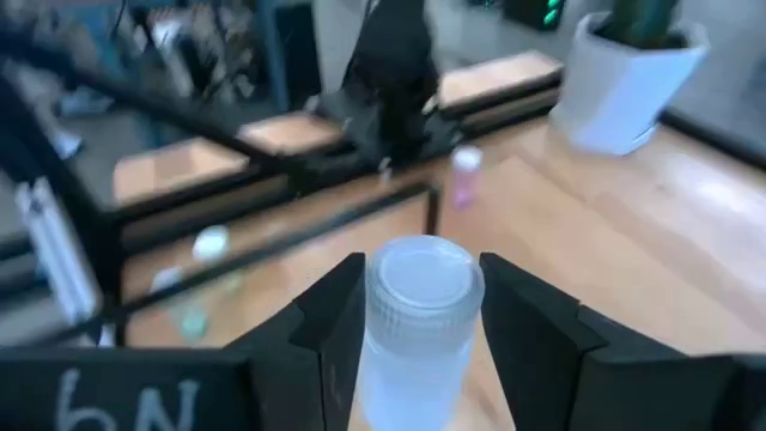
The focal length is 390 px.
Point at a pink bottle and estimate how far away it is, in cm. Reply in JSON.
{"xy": [467, 156], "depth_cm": 41.5}
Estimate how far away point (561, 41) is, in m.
3.050
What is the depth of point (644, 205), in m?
0.447
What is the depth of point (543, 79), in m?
0.656
